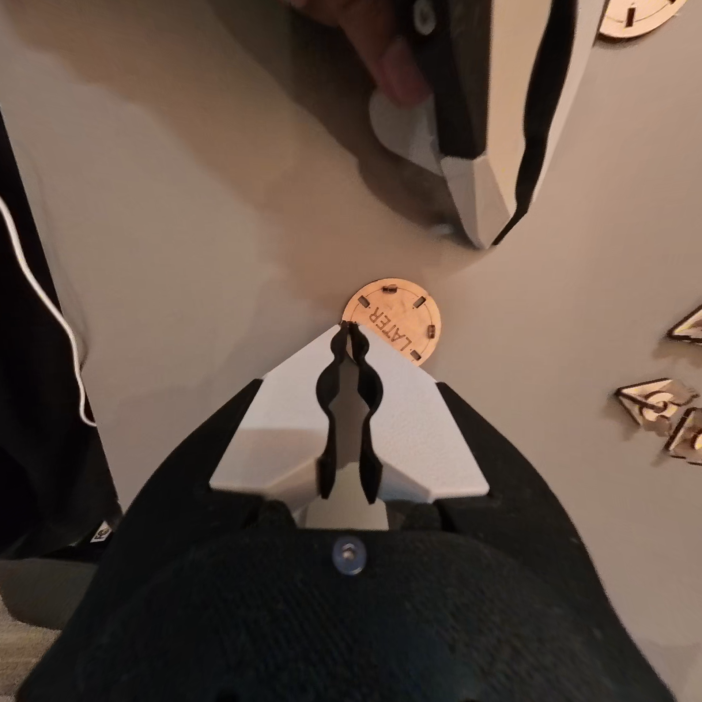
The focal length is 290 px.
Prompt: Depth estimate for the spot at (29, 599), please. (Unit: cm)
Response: 30.2

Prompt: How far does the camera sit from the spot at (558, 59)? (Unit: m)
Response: 0.088

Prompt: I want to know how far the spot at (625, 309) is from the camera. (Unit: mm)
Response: 155

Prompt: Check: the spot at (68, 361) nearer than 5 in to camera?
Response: no

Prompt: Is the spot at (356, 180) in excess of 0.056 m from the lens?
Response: yes

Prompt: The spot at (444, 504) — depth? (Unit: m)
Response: 0.062

